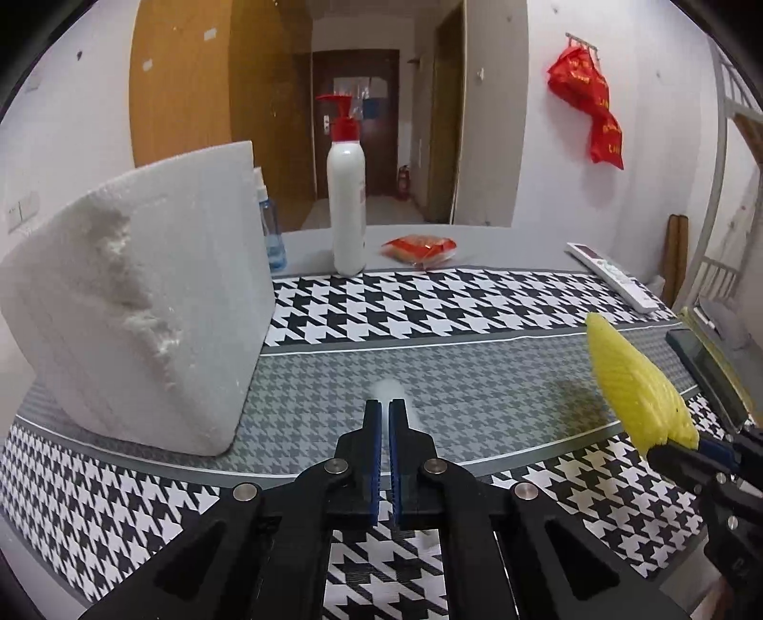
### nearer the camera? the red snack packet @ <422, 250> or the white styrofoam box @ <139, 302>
The white styrofoam box

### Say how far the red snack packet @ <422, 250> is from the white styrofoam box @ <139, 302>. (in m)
0.291 meters

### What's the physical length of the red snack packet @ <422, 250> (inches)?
3.5 inches

